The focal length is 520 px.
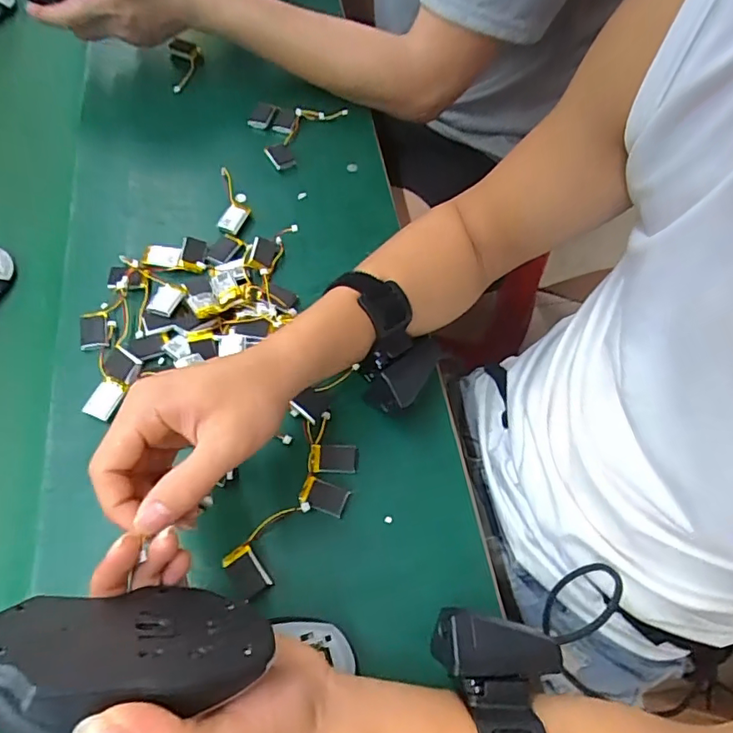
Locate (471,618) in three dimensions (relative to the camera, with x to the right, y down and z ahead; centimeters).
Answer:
(5.9, 14.3, 29.7)

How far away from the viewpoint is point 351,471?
38.2 cm

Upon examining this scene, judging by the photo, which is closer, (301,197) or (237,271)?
(237,271)

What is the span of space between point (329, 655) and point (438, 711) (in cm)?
7.5

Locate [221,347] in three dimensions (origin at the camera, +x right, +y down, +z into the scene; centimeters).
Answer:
(-11.2, -1.5, 40.7)

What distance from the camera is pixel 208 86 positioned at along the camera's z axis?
0.600 metres

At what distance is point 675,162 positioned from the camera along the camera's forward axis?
0.792 feet

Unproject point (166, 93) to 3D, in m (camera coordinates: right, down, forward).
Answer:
(-0.224, -0.305, 0.585)

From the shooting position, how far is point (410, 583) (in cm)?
36.0

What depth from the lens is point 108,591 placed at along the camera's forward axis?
0.818 feet

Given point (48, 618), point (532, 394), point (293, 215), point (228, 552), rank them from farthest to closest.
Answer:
1. point (293, 215)
2. point (532, 394)
3. point (228, 552)
4. point (48, 618)

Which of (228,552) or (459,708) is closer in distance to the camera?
(459,708)

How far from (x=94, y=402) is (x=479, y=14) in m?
0.473

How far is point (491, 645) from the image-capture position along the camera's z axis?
292 millimetres

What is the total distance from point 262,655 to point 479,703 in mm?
135

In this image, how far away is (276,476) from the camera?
0.379m

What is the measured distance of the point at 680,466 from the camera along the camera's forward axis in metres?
0.289

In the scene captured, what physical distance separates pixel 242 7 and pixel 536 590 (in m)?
0.631

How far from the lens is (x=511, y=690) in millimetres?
287

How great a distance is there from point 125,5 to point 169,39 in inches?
4.18

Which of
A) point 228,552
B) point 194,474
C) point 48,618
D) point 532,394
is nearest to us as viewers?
point 48,618

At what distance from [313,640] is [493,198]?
0.329 m

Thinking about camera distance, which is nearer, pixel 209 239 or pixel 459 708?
pixel 459 708
